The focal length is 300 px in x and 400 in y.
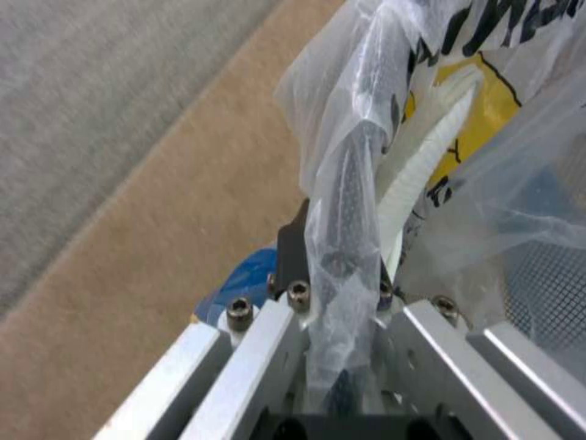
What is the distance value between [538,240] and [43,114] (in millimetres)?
669

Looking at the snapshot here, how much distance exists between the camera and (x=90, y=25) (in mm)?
578

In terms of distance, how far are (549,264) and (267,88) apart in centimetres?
50.6

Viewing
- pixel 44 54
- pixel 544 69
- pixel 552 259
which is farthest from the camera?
pixel 44 54

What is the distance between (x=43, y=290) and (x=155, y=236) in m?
0.149

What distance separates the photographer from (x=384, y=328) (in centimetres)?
9.3

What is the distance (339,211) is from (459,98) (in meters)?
0.083

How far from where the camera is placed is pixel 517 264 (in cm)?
20.7

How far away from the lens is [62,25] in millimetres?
567

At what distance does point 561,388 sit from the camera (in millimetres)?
63

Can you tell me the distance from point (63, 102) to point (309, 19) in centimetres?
51.9

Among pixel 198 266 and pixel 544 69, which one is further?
pixel 198 266

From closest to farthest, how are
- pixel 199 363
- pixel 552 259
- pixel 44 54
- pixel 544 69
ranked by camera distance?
1. pixel 199 363
2. pixel 544 69
3. pixel 552 259
4. pixel 44 54

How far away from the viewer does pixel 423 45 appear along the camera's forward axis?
0.348 ft

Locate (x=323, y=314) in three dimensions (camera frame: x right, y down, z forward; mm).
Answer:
(10, 22, 94)

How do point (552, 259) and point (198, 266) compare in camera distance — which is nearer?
point (552, 259)

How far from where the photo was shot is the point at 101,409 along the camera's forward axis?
14.13 inches

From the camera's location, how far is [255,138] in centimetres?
54.3

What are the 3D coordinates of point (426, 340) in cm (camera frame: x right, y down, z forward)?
(3.4, 2.2, 7.5)

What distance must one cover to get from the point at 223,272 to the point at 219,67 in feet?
1.080

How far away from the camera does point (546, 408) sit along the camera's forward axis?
0.063 meters

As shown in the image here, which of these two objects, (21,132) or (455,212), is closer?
(455,212)

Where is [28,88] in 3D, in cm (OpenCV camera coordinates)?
(-45.4, -17.4, 50.6)
